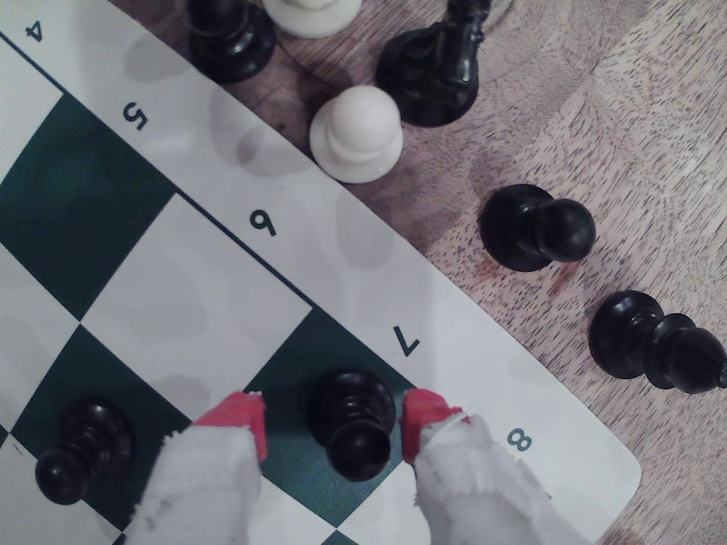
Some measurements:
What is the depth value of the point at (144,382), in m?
Roughly 0.125 metres.
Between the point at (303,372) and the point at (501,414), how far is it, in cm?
It's about 4.5 centimetres.
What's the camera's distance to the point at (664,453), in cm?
It's 13.9 centimetres away.
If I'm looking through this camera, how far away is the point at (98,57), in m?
Its depth is about 0.118 metres.
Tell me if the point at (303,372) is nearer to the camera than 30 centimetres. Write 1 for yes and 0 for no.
1
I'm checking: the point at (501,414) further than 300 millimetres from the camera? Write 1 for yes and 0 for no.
0
